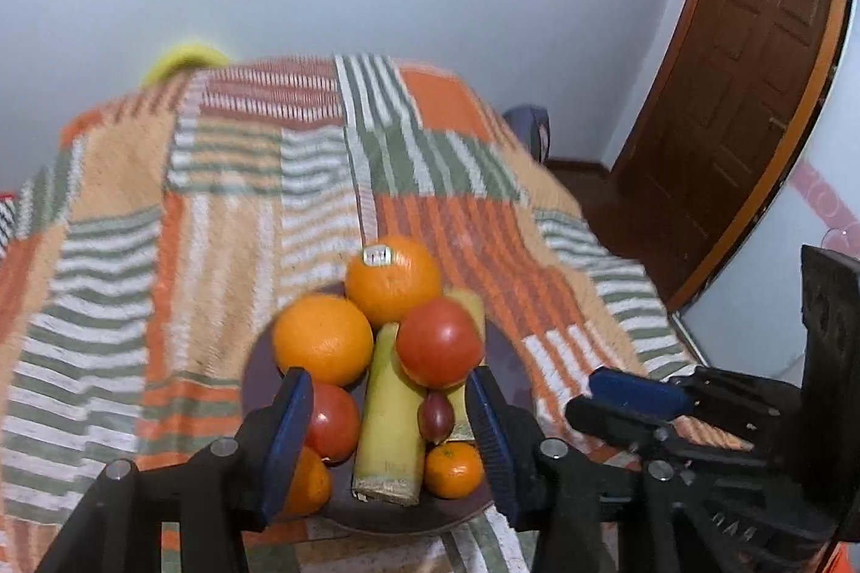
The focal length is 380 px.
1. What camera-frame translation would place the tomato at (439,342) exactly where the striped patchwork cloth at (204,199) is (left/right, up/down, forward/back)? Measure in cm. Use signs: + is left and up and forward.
(+20.3, +11.0, +12.9)
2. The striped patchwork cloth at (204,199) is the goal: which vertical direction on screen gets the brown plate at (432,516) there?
up
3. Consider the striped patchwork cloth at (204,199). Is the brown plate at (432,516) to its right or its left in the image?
right
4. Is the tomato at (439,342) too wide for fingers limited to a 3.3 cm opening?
yes
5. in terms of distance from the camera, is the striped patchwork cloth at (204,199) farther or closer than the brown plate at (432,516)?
farther
